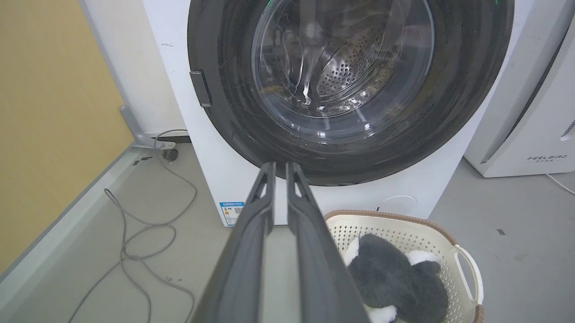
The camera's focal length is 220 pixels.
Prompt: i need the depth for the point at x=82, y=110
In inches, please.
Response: It's 29.9 in away.

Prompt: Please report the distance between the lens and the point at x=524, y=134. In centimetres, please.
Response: I'd say 62.3 cm.

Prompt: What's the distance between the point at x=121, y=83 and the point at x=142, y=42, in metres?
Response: About 0.219 m, straight-line.

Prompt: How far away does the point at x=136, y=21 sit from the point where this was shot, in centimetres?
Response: I'd say 77.6 cm.

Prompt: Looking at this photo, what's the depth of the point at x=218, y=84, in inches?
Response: It's about 14.6 in away.

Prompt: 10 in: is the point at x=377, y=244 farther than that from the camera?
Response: Yes

